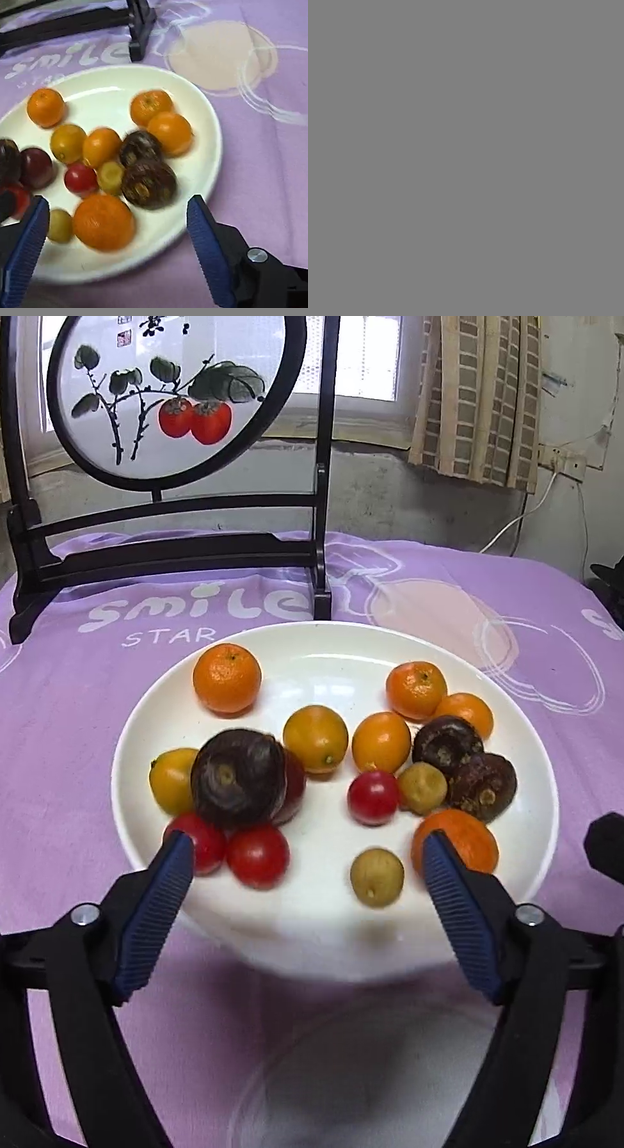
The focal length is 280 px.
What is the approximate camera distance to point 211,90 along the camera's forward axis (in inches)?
12.13

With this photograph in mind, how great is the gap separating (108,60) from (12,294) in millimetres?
376

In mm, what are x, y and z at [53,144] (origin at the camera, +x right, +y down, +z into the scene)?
(-95, -8, 253)

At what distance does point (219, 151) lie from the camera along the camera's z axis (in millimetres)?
210

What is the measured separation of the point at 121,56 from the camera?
1.307ft

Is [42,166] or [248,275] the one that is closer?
[248,275]

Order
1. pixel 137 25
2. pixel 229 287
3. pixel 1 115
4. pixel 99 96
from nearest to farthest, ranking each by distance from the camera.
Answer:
pixel 229 287, pixel 99 96, pixel 1 115, pixel 137 25

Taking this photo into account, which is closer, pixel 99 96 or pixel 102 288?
pixel 102 288

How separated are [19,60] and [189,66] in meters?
0.341

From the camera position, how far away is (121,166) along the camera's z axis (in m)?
0.229

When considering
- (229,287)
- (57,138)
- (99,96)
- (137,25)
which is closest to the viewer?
(229,287)

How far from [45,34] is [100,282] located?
1.446 feet

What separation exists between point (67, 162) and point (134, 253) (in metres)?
0.117

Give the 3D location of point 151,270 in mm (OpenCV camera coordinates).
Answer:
(0, 87, 196)

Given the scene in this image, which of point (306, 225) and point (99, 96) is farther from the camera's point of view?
point (99, 96)

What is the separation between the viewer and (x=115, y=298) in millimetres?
185

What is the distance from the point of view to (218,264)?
0.087 m

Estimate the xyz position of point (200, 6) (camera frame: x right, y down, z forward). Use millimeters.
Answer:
(88, -258, 445)

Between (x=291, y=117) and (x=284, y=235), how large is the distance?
4.77 inches

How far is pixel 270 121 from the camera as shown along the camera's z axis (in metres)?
0.257

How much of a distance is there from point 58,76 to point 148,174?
0.261m

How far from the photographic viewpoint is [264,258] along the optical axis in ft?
0.262

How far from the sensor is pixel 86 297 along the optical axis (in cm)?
18.8
